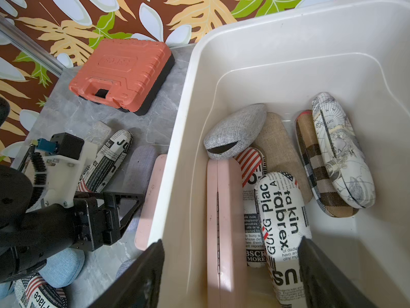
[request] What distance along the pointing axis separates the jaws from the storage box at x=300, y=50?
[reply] 18.4 cm
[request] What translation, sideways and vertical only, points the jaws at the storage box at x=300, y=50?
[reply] 9.1 cm to the right, 9.9 cm up
